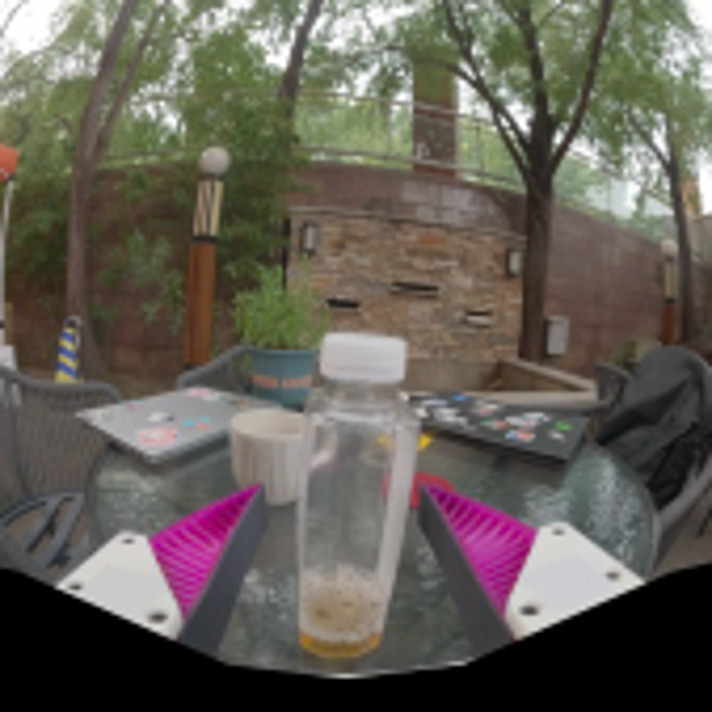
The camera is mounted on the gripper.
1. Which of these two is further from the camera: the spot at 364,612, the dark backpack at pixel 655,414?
The dark backpack at pixel 655,414
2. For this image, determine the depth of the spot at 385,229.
335.4 cm
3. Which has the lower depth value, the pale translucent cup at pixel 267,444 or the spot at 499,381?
The pale translucent cup at pixel 267,444
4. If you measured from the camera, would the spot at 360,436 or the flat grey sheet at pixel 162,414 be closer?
The spot at 360,436
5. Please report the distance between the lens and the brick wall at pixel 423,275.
346.2 cm
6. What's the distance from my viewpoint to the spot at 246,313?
71.0 cm
